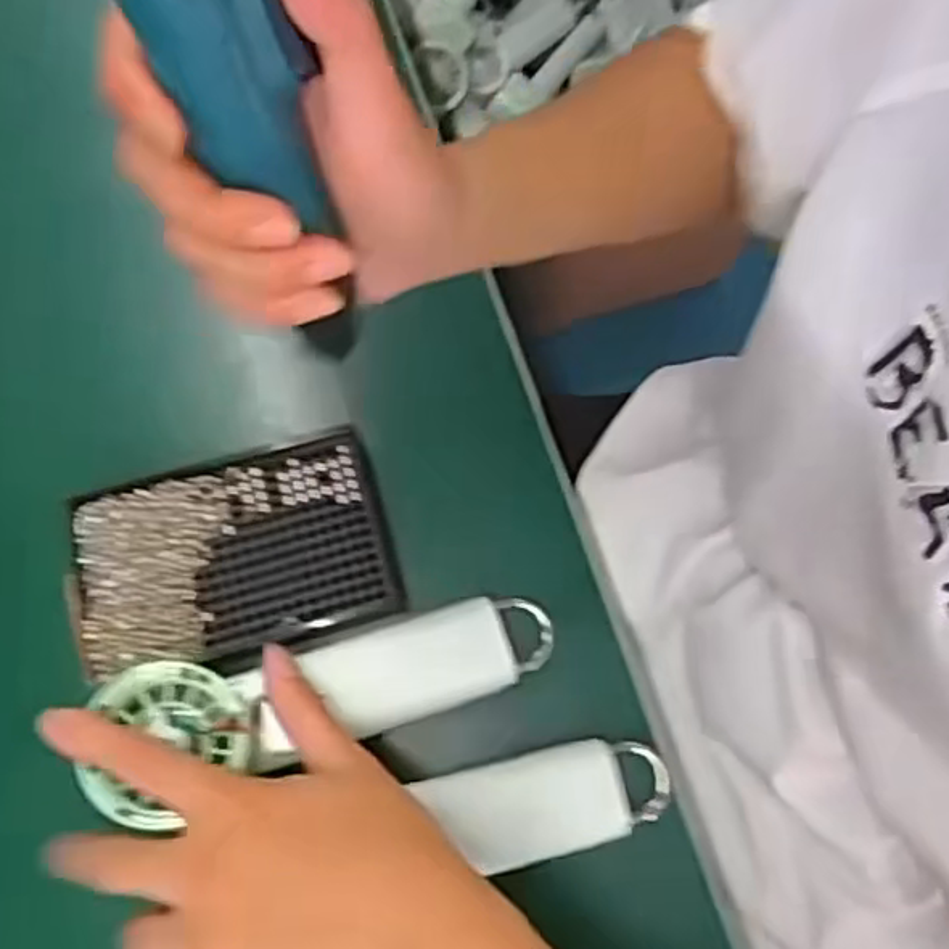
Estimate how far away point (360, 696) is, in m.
0.396
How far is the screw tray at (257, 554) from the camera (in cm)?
44.5
